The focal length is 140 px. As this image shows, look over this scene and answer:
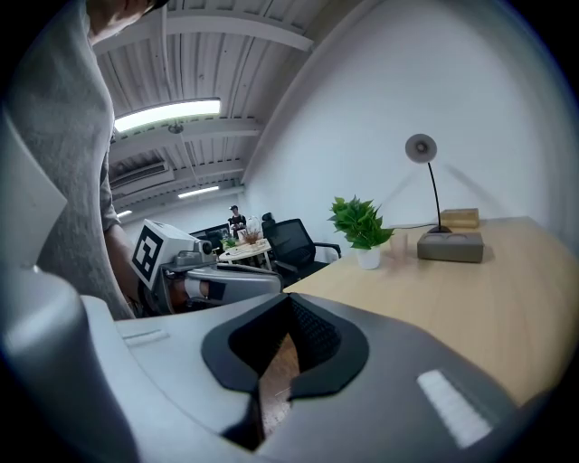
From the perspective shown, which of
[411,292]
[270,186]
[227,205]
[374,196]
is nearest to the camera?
[411,292]

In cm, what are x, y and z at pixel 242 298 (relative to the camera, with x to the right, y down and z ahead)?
(-5.1, 7.3, 12.7)

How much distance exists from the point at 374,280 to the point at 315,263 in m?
1.04

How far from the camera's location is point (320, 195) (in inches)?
60.57

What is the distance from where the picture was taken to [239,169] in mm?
3510

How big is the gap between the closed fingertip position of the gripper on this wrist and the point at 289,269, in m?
0.92

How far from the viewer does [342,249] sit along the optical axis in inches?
57.93

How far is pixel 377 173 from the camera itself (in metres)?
0.92

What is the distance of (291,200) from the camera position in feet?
6.87

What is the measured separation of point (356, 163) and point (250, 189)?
3345mm

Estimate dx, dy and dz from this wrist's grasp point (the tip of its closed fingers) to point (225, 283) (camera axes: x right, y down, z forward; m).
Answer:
(-0.061, 0.004, 0.021)

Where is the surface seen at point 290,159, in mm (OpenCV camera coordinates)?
(-13, -967, 1801)

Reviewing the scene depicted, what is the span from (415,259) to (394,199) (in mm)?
641

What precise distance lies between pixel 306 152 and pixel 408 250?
1.47 metres

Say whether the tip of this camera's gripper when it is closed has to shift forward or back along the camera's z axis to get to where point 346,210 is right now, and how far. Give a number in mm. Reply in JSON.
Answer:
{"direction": "forward", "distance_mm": 362}

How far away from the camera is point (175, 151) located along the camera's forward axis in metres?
2.07

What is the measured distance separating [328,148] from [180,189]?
15.465 ft

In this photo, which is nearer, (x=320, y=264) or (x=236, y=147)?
(x=320, y=264)

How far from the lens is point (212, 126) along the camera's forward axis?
1.72 m

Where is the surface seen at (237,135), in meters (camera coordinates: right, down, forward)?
(-0.950, -1.636, 2.036)

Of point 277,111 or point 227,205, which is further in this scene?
point 227,205

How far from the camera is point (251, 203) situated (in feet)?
13.26

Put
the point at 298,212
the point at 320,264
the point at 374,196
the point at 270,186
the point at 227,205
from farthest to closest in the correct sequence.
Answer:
the point at 227,205
the point at 270,186
the point at 298,212
the point at 320,264
the point at 374,196

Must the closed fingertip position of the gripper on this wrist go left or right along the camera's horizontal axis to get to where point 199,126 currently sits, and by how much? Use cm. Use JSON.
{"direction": "left", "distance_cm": 145.4}

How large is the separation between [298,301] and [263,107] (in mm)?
2662

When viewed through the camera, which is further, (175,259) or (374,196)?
(374,196)

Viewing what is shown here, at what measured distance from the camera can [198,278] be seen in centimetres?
12.6
